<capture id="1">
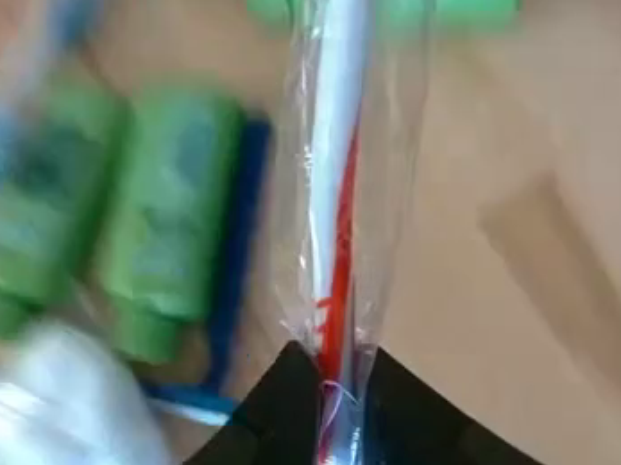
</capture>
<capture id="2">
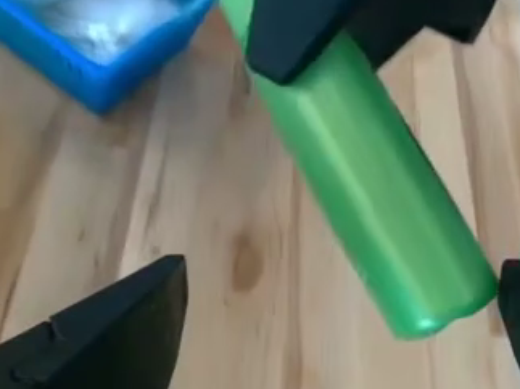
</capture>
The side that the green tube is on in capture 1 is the left.
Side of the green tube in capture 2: right.
